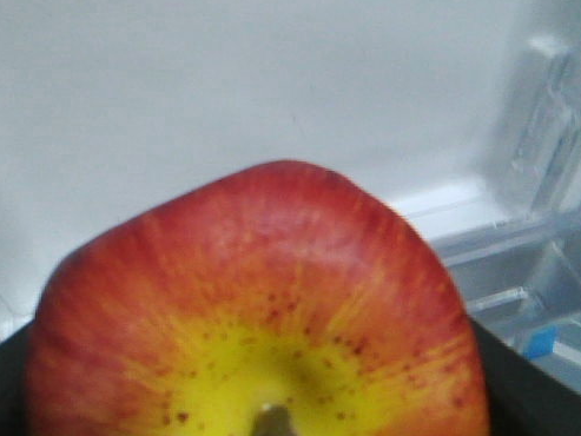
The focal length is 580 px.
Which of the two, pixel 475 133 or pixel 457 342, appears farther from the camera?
pixel 475 133

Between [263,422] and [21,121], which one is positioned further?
[21,121]

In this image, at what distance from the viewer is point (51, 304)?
7.7cm

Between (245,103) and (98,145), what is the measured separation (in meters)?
0.068

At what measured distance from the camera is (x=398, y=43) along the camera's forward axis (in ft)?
0.896

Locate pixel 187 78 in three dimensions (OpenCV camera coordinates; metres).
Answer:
(-0.043, -0.059, 0.239)

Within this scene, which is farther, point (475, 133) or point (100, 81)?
point (475, 133)

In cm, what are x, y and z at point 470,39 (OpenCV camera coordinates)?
(8.7, -8.6, 28.2)

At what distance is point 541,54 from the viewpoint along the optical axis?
0.948 feet

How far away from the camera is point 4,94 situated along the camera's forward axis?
0.672 feet

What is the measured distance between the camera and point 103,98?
0.738ft

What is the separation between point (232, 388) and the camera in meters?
0.077

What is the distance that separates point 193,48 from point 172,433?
0.188 metres

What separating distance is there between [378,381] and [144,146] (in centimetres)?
19.8

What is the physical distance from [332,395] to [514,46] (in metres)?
0.262

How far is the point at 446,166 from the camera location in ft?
1.091

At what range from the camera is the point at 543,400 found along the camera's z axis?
8.1cm
